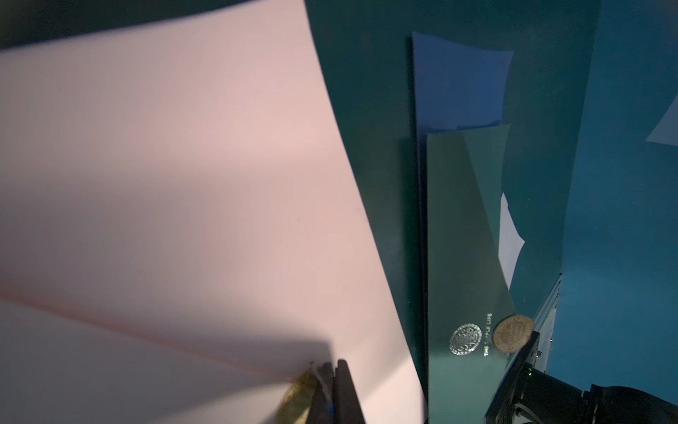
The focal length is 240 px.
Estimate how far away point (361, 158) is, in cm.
9.1
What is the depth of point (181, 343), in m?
0.062
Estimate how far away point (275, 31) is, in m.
0.064
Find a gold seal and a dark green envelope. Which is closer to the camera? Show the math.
Gold seal: at (512, 334), depth ≈ 14.2 cm
Dark green envelope: at (464, 155), depth ≈ 11.3 cm
Compare the depths: 11.3 < 14.2
Answer: dark green envelope
